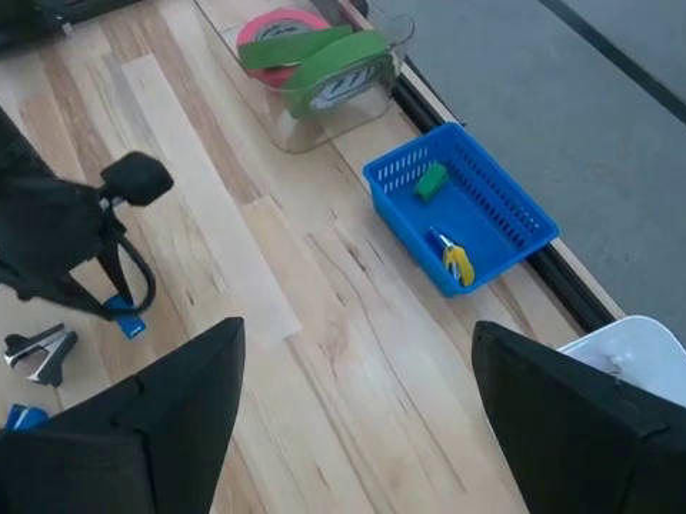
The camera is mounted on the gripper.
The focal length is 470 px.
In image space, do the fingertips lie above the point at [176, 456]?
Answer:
yes
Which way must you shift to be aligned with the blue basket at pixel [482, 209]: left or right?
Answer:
right
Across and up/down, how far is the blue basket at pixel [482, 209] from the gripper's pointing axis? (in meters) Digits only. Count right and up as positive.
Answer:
0.157, -0.063
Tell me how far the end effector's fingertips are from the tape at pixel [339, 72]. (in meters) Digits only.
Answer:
0.374
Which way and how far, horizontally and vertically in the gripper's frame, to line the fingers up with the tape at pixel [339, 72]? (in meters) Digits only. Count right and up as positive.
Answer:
0.010, 0.067
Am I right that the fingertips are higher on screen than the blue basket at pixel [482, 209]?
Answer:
no
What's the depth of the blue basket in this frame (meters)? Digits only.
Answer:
0.473
